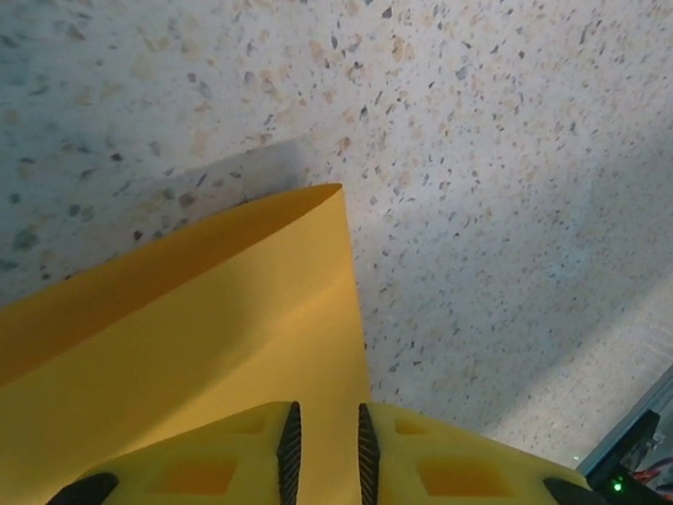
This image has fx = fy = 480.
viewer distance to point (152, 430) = 10.1cm.
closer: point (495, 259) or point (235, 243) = Point (235, 243).
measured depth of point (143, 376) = 9.5cm.
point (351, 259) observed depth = 12.3cm.
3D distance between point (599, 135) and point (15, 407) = 21.3cm.
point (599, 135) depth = 19.6cm.
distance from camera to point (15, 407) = 8.0cm.
